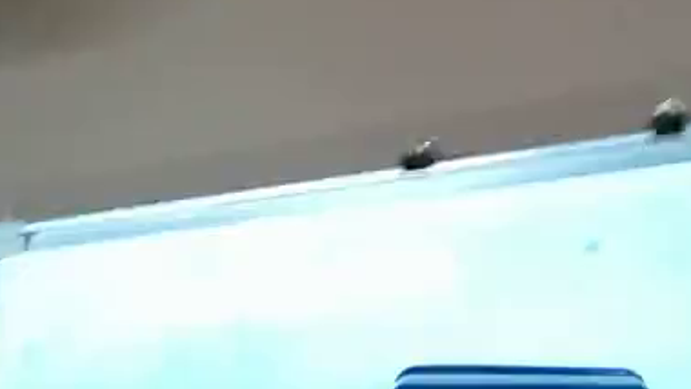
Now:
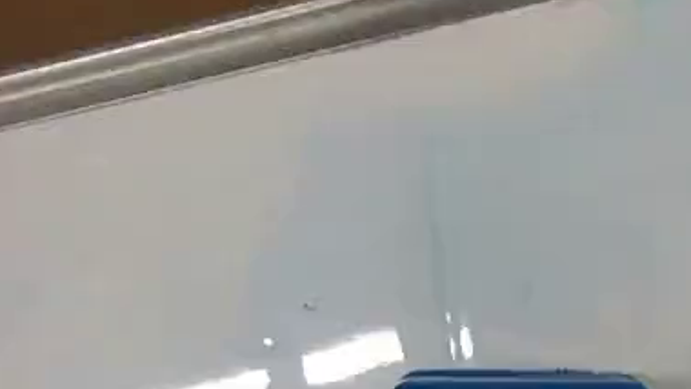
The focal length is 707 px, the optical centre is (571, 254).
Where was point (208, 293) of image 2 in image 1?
[140, 341]
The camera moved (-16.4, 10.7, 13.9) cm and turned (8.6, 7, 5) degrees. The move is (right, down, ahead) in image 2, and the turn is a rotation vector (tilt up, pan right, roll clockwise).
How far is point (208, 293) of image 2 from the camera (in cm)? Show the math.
Match in image 1: (140, 341)
Lens distortion: small
Corrected for the turn = (140, 341) rotated by (-8.6, -7, -5) degrees = (8, 512)
Parallax in y = 512 - 293 = 219 px
Pixels from centre = 512 - 254 = 258 px
Depth = (focal length * move down - pixels from centre * move ahead) / parallax = (707 * 10.7 - 258 * 13.9) / 219 = (7564.9 - 3586.2) / 219 = 3978.7 / 219 = 18.2 cm
